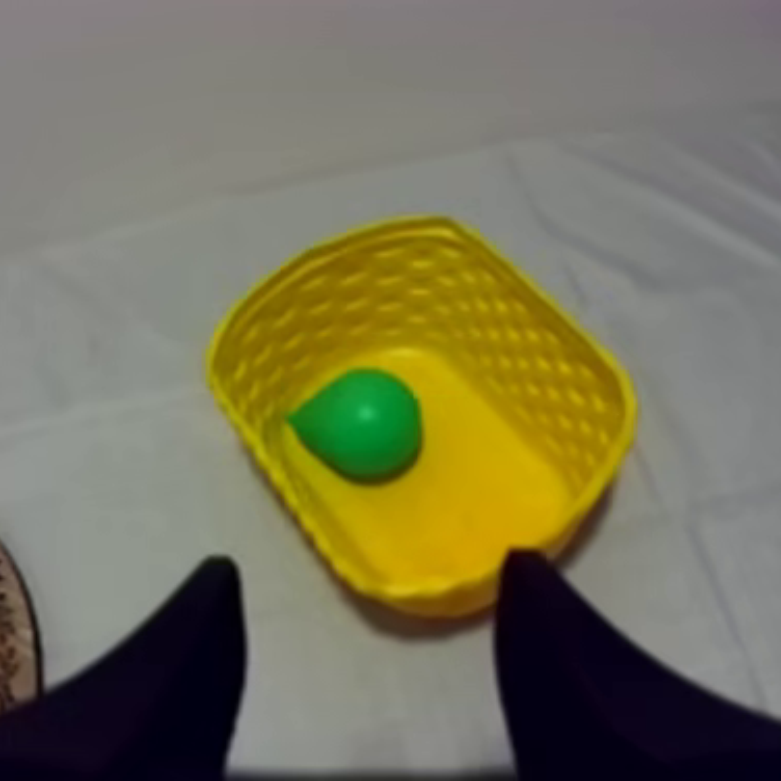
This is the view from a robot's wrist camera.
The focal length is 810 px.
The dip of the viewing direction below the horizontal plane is 56°.
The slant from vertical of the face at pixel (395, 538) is 89°.
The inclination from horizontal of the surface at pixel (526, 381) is 76°.
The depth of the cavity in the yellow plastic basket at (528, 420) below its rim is 10.0 cm.
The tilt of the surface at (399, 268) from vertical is 11°.
